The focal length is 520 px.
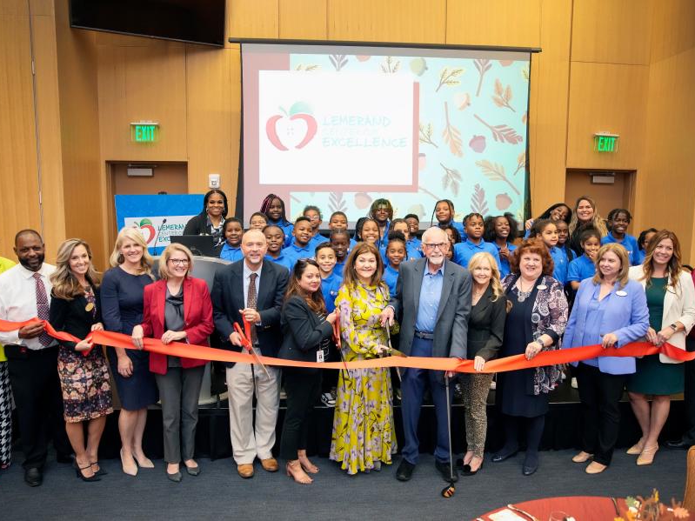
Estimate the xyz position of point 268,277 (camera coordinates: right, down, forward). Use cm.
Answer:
(-57, 12, 376)

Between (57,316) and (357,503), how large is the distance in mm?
2362

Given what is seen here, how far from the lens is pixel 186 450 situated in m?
3.88

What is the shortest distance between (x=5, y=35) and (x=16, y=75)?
44 cm

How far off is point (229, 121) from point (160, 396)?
15.9 feet

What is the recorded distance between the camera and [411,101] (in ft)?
24.1

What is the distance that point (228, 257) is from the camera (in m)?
4.91

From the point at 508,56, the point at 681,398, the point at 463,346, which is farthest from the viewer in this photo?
the point at 508,56

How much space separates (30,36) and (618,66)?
8.00 metres

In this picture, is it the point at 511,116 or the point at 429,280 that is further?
the point at 511,116

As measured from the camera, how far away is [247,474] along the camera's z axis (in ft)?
12.4

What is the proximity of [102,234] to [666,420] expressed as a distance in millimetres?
7401

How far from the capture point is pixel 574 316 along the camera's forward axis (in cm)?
386

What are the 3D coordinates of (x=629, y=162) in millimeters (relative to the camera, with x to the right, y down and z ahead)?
(4477, -1562, 8082)

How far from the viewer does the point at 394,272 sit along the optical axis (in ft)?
14.8

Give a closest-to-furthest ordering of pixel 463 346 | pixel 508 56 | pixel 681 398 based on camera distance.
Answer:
pixel 463 346 < pixel 681 398 < pixel 508 56

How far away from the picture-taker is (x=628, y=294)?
3.63 m

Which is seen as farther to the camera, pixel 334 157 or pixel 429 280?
pixel 334 157

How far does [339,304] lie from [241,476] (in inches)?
58.4

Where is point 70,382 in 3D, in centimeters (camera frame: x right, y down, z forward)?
(-188, 83, 358)

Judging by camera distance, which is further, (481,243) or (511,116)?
(511,116)

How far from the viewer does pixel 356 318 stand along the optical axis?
3.57 metres

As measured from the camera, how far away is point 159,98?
7.48 meters
